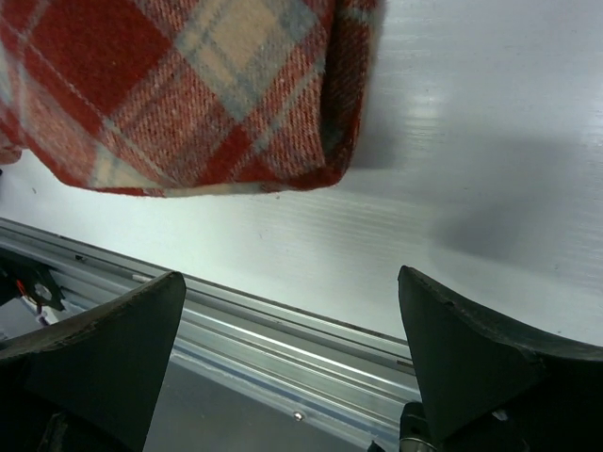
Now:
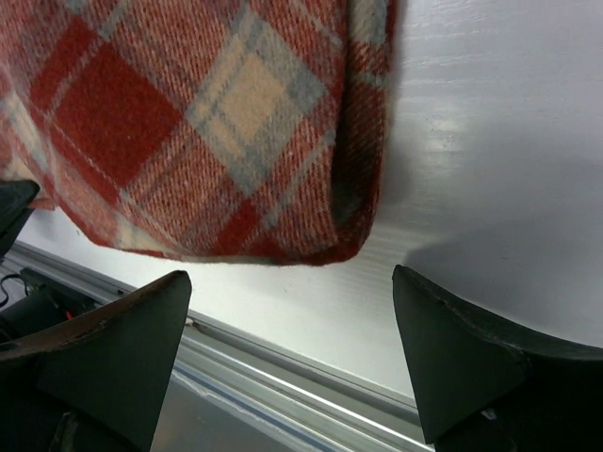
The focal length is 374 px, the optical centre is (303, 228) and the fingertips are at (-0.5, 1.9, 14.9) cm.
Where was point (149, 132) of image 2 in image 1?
[135, 59]
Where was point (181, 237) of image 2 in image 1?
[167, 167]
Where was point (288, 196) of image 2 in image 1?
[279, 120]
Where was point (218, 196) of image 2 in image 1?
[207, 123]
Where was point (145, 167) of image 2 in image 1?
[131, 94]
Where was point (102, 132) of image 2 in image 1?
[85, 55]
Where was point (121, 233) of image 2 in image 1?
[98, 169]
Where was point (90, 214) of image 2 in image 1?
[63, 150]
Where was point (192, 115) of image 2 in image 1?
[182, 43]
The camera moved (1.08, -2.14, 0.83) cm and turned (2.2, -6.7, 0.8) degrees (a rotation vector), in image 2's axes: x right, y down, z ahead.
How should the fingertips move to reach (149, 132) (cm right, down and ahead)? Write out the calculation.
Same point in image 1: (135, 59)
Lens distortion: small
Without the rotation = (135, 59) rotated by (-2.2, 6.7, -0.8) degrees = (185, 85)
Parallax in y = 85 − 132 = -47 px
Pixels from centre = 85 − 228 = -143 px
Depth = (focal length × move down − pixels from centre × move ahead) / parallax = (374 × (-2.14) − (-143) × 0.83) / (-47) = (-800.36 − (-118.69)) / (-47) = -681.67 / (-47) = 14.5 cm
Right of the camera = (x − centre x) × depth / focal length = (149 − 303) × 14.5 / 374 = -6.0 cm
Down from the camera = (y − centre y) × depth / focal length = (132 − 228) × 14.5 / 374 = -3.7 cm
From the fingertips = (right, down, depth) − fingertips = (-6.0, -3.7, 14.5) − (-0.5, 1.9, 14.9) = (-5.5, -5.6, -0.4) cm
Between the fingers? no
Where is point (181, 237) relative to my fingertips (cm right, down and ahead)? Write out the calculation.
Same point in image 1: (167, 167)
Lens distortion: small
Without the rotation = (167, 167) rotated by (-2.2, 6.7, -0.8) degrees = (215, 185)
Parallax in y = 185 − 237 = -52 px
Pixels from centre = 185 − 228 = -43 px
Depth = (focal length × move down − pixels from centre × move ahead) / parallax = (374 × (-2.14) − (-43) × 0.83) / (-52) = (-800.36 − (-35.69)) / (-52) = -764.67 / (-52) = 14.7 cm
Right of the camera = (x − centre x) × depth / focal length = (181 − 303) × 14.7 / 374 = -4.8 cm
Down from the camera = (y − centre y) × depth / focal length = (237 − 228) × 14.7 / 374 = 0.4 cm
From the fingertips = (right, down, depth) − fingertips = (-4.8, 0.4, 14.7) − (-0.5, 1.9, 14.9) = (-4.3, -1.5, -0.2) cm
Between the fingers? maybe
